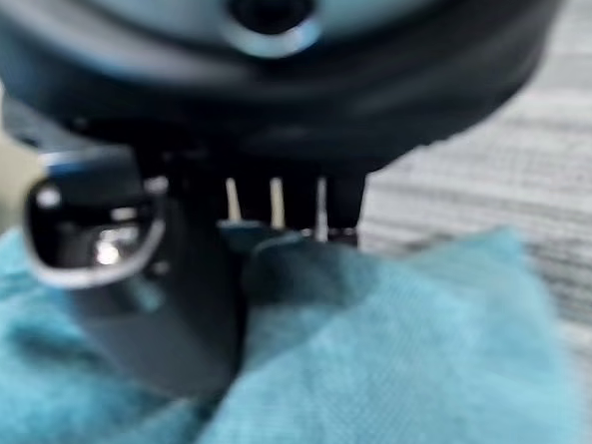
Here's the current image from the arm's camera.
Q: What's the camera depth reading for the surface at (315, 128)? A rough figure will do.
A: Approximately 62 millimetres.
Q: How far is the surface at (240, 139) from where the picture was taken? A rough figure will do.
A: It's roughly 61 millimetres from the lens.
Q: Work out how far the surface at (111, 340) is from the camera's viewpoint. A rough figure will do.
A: 62 millimetres, roughly.
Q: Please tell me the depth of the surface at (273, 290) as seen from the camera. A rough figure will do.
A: Depth: 107 millimetres.
